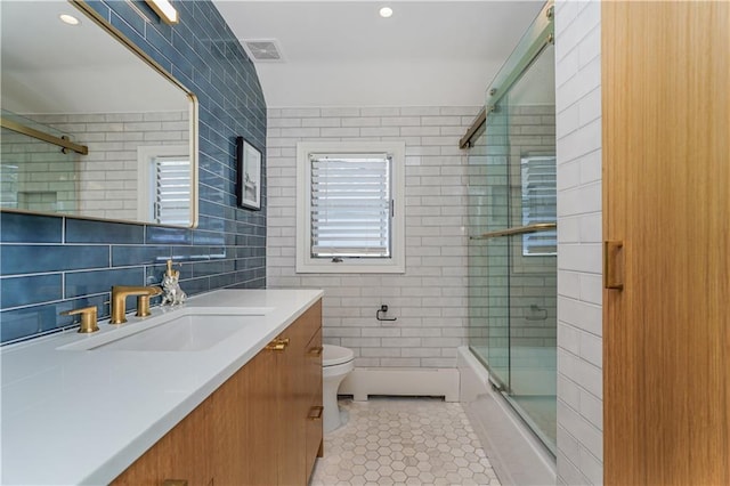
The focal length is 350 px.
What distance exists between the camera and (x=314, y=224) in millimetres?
2863

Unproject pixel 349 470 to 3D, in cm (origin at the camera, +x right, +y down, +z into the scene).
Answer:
(-8, 120, 186)

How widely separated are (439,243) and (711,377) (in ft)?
7.20

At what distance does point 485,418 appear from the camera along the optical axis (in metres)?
2.08

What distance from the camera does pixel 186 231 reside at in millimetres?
1642

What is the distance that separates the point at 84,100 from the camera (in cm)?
109

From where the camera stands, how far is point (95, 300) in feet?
3.61

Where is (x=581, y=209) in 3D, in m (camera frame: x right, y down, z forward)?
(0.66, -0.10, 1.08)

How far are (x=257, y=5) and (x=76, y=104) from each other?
1.39m

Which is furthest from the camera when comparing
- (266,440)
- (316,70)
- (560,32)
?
(316,70)

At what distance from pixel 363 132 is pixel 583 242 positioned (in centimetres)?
207

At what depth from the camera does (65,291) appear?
3.28 ft

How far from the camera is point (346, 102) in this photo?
279 centimetres

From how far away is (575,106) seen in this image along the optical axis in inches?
43.7

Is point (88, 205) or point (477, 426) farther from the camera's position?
point (477, 426)

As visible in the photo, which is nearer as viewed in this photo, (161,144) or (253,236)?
(161,144)

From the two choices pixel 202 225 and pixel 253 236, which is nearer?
pixel 202 225

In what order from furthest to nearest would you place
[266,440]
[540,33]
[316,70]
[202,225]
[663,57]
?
[316,70] > [202,225] > [540,33] > [266,440] > [663,57]

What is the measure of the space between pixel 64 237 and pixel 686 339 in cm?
150

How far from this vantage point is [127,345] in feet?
3.43

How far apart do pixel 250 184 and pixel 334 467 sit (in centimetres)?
179

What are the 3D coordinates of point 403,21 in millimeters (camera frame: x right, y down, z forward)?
(237, -1373, 2188)

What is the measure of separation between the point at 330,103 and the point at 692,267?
8.50 ft
